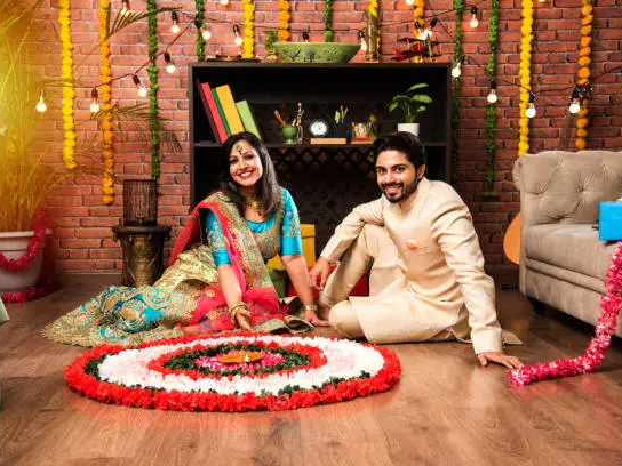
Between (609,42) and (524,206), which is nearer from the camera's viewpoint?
(524,206)

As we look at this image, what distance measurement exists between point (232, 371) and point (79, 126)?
2.96 meters

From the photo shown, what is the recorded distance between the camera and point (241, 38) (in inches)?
184

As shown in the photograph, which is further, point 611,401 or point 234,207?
point 234,207

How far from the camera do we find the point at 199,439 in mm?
1800

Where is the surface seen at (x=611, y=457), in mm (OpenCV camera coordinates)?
(702, 526, 1681)

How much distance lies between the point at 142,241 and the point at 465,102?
2.31m

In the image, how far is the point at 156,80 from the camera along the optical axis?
15.3 ft

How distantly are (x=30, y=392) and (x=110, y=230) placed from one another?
8.72ft

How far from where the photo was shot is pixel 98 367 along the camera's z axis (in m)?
2.36

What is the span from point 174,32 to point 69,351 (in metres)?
2.41

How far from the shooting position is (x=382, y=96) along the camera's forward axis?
468 cm

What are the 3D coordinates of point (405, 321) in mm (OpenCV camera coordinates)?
(380, 357, 2885)

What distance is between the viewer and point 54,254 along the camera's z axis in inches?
187

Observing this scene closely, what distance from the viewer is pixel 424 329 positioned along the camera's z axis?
9.53ft

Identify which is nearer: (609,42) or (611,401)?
(611,401)

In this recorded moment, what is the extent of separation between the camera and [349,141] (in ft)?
15.2

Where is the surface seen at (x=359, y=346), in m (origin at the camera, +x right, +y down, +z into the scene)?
(0.18, 0.42, 2.67)

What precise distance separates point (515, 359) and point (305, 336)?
0.92 metres

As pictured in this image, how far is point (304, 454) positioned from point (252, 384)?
1.55ft

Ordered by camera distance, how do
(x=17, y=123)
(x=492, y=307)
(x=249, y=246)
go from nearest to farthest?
(x=492, y=307) < (x=249, y=246) < (x=17, y=123)

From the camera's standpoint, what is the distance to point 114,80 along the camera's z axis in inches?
185

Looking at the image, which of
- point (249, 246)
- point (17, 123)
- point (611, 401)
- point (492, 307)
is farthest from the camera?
point (17, 123)
